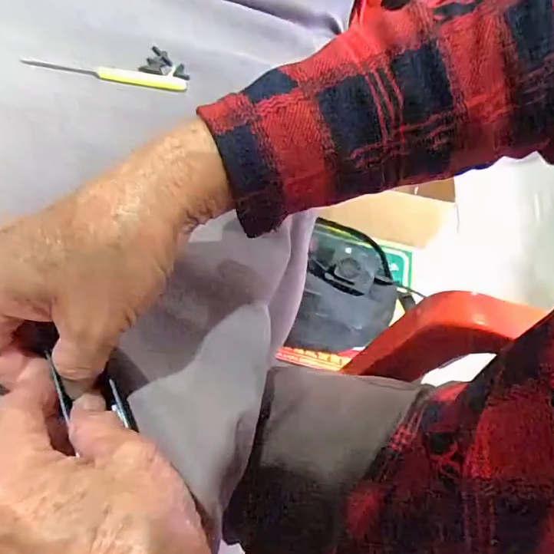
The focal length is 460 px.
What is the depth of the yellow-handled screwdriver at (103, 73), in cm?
34.9
